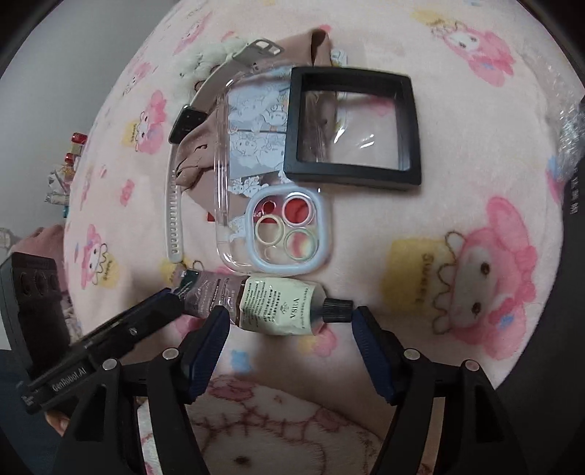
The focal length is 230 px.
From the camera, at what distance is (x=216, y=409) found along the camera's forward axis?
9.2 cm

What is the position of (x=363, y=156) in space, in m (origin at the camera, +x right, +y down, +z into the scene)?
(0.040, -0.050, 0.109)

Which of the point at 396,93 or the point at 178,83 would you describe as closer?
the point at 396,93

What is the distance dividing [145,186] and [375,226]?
0.222 meters

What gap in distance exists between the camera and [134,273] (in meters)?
0.202

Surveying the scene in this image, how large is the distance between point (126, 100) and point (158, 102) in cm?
15.0

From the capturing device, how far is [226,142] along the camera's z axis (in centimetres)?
13.5

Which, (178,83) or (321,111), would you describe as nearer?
(321,111)

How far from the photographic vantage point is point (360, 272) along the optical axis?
111 mm

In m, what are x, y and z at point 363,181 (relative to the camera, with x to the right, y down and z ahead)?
(0.035, -0.032, 0.098)

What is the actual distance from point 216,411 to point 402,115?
0.183 m

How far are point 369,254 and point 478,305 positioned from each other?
0.219ft

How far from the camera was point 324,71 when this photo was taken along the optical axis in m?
0.090

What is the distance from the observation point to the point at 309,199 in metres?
0.117

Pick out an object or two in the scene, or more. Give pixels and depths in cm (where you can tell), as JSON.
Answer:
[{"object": "hand-cream tube", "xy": [278, 303], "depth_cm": 11.3}, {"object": "pale strap", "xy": [174, 220], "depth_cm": 17.3}, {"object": "black square frame box", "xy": [351, 175], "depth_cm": 9.4}, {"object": "pink cartoon blanket", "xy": [457, 154], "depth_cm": 8.7}, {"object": "brown cloth", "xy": [194, 161], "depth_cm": 15.3}, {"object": "clear phone case", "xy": [256, 164]}]

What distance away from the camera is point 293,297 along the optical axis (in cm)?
11.2

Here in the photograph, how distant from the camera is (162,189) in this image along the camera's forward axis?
0.184m

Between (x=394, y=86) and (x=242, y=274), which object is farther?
(x=242, y=274)
